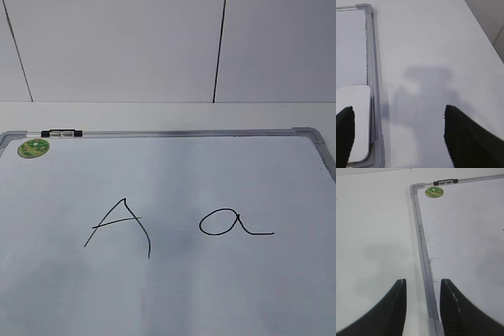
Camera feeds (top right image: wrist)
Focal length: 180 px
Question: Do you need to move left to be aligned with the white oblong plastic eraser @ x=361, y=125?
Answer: yes

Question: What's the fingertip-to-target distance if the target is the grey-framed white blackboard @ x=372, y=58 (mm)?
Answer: Something like 296 millimeters.

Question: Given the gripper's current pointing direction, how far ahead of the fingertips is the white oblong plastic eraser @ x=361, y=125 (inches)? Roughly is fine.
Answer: It's 5 inches.

